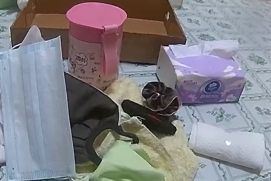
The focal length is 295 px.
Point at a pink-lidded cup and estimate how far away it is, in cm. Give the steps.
Pixel: (95, 46)
Opposite edges: (68, 40), (121, 49)
Span in pixels = √((121 - 68)² + (49 - 40)²) = 54 px
True span ≈ 8.1 cm
Distance = focal length · true span / span in pixels = 295 · 8.1 / 54 = 44.2 cm
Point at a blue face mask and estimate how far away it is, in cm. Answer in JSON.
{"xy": [36, 113], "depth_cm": 35.9}
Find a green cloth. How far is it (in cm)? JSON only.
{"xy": [130, 180], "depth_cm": 32.0}
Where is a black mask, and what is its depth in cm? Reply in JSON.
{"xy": [91, 113], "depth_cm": 36.3}
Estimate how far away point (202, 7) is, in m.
0.823
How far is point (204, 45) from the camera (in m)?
0.491
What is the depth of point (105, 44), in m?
0.411
